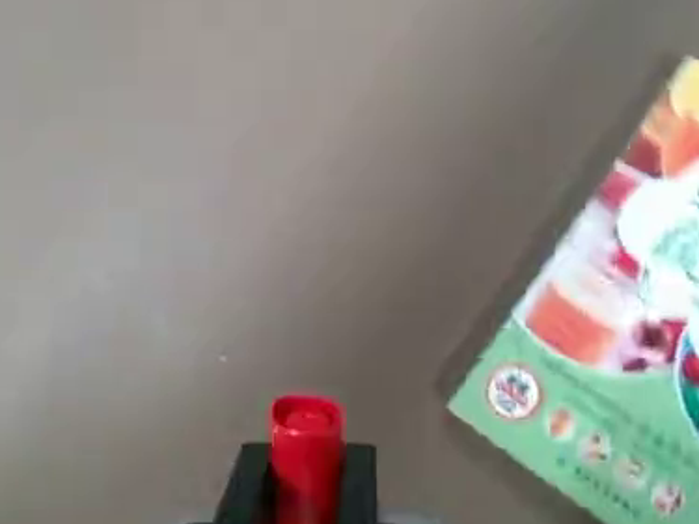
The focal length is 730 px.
### Ranking the table at (123, 71) and point (698, 293) by distance from the camera, which comes out farther?
The table at (123, 71)

